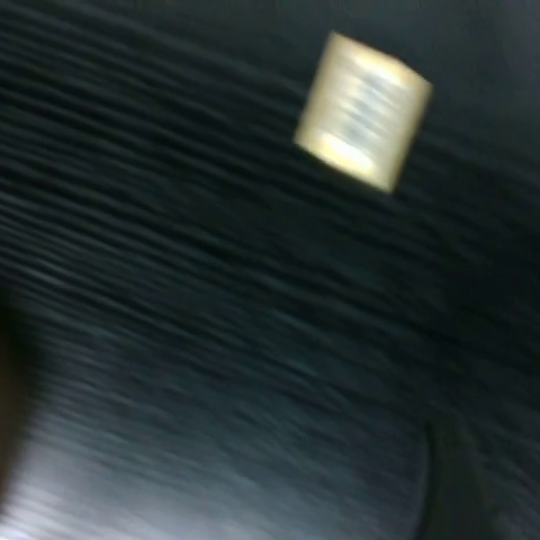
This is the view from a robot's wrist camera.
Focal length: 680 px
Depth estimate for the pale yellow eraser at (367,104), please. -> 20.9 cm
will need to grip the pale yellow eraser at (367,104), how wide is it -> 3.5 cm
